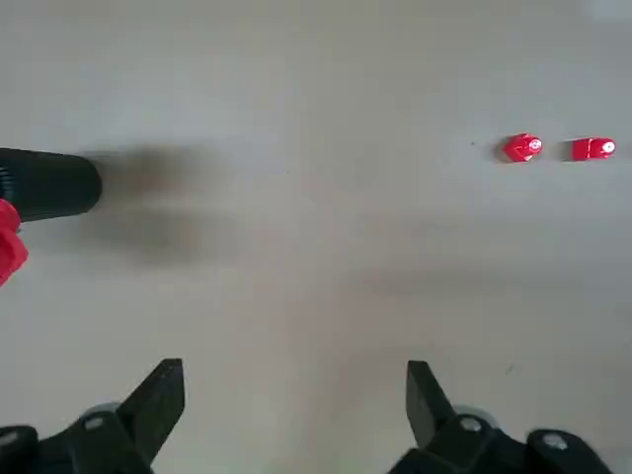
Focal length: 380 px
- the surface at [97, 63] z-depth (centimetres): 59.6
- straight-line distance the surface at [367, 216] to the surface at [513, 431] (centimetres): 47.8
- viewer distance to the surface at [513, 431] (centimetres): 69.3
